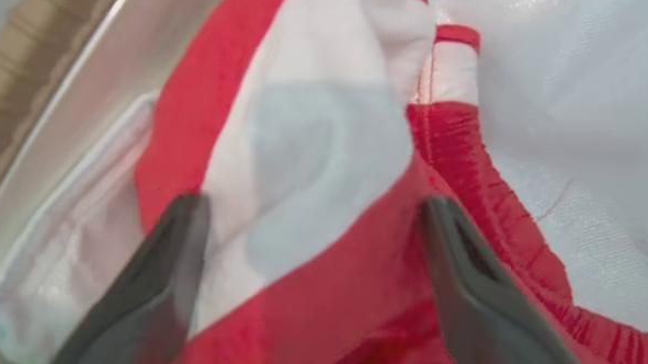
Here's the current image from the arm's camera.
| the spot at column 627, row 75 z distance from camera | 189 mm |
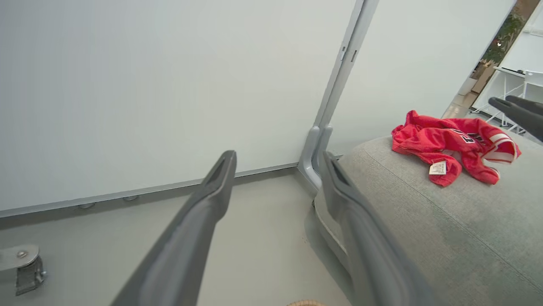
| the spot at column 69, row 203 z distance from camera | 476 mm |
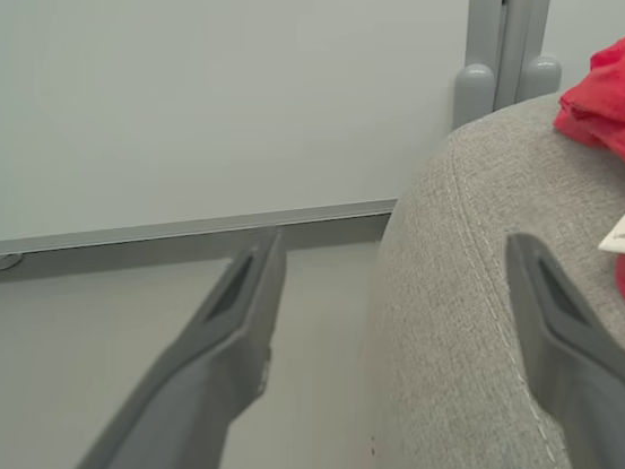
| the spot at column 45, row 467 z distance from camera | 536 mm |
